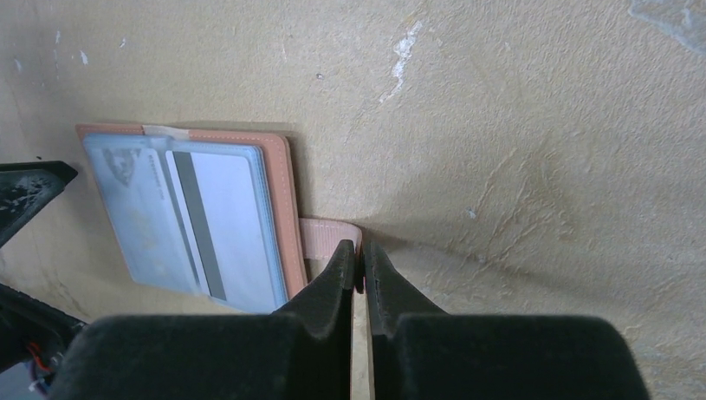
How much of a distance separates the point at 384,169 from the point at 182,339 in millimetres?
124

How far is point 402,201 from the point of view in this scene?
152 millimetres

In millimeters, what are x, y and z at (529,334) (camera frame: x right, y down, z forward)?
(15, 12, 32)

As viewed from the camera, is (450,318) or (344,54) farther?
(344,54)

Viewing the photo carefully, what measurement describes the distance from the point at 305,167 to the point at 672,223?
0.134m

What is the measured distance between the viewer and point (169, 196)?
7.89 inches

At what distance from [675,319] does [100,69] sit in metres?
0.284

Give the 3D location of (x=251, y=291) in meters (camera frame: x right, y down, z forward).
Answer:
(-0.053, 0.048, 0.198)

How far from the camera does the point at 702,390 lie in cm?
12.4

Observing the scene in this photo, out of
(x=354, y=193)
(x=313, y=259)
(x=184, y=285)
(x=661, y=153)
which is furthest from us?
(x=184, y=285)

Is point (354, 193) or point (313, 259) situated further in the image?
point (313, 259)

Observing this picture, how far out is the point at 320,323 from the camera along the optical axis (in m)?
0.071

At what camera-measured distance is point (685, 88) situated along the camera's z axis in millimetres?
99

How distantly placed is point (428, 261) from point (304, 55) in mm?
97

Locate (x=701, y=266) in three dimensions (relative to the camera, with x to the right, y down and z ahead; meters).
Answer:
(0.108, 0.021, 0.112)

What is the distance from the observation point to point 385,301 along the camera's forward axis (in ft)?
0.277

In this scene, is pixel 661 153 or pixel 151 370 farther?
pixel 661 153

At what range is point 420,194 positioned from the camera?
14.7cm

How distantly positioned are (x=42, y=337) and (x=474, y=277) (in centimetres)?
44.4

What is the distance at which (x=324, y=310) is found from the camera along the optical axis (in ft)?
0.259

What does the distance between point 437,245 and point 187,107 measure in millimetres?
138

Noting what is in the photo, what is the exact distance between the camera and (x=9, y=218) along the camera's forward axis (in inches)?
7.43

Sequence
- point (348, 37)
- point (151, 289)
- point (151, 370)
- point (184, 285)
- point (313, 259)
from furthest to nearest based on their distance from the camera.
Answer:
point (151, 289) → point (184, 285) → point (313, 259) → point (348, 37) → point (151, 370)
